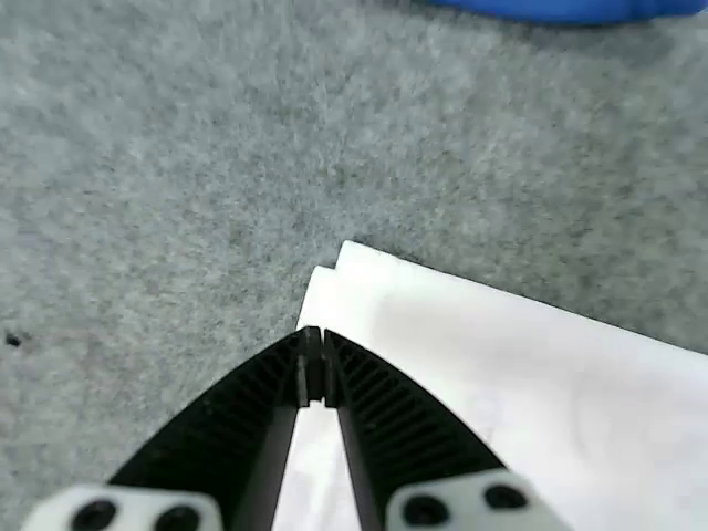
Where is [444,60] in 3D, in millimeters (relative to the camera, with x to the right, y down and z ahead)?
(32, -62, 158)

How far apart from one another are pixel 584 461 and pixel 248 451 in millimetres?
148

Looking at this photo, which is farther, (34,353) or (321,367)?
(34,353)

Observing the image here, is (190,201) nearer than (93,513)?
No

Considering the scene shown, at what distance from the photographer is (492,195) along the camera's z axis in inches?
6.53

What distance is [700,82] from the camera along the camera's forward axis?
0.165 meters

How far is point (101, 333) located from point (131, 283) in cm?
2.0

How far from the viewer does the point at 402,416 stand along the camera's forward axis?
0.311 feet

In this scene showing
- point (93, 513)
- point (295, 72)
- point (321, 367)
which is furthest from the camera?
point (295, 72)

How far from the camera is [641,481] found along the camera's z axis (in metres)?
0.185

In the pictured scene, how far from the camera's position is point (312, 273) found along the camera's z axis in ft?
0.546

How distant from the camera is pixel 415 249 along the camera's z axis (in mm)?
168

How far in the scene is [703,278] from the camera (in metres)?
0.175

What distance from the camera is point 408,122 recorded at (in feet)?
0.527

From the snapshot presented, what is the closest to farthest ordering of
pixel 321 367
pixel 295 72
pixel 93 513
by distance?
pixel 93 513, pixel 321 367, pixel 295 72

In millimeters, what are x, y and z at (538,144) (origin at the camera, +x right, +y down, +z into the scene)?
(64, -37, 164)

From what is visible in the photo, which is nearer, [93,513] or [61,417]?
[93,513]

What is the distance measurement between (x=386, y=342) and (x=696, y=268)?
0.363 feet

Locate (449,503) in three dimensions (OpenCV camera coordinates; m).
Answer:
(0.016, 0.035, 0.073)

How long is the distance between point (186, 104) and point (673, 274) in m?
0.172

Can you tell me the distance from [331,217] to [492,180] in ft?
0.178

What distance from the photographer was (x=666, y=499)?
187 mm

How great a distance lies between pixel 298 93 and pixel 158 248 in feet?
0.218
